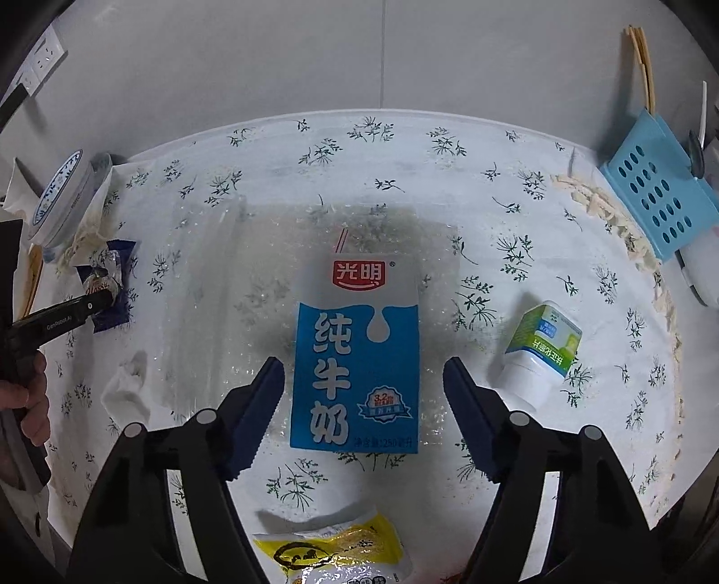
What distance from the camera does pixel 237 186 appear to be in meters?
0.236

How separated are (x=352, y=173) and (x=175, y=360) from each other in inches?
8.84

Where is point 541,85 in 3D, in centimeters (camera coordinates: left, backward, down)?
(-20.0, -20.0, -23.7)

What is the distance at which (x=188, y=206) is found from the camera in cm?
23.2

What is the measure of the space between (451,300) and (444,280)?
16 mm

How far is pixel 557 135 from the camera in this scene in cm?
26.2

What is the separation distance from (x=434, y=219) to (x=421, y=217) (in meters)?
0.011

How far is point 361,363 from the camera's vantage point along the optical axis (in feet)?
0.444

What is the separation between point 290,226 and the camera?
0.715ft

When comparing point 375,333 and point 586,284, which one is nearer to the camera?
point 375,333

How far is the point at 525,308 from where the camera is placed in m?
0.193

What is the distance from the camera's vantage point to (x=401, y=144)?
0.816 feet

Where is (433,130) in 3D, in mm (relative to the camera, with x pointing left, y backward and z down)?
(-72, -256, -175)

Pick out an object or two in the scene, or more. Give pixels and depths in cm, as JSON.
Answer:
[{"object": "blue-and-white milk carton", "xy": [357, 360], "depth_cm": 13.6}]

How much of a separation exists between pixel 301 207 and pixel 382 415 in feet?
0.581

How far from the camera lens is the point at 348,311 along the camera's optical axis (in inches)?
5.71

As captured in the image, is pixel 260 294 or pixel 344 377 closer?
pixel 344 377

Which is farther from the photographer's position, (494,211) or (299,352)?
(494,211)
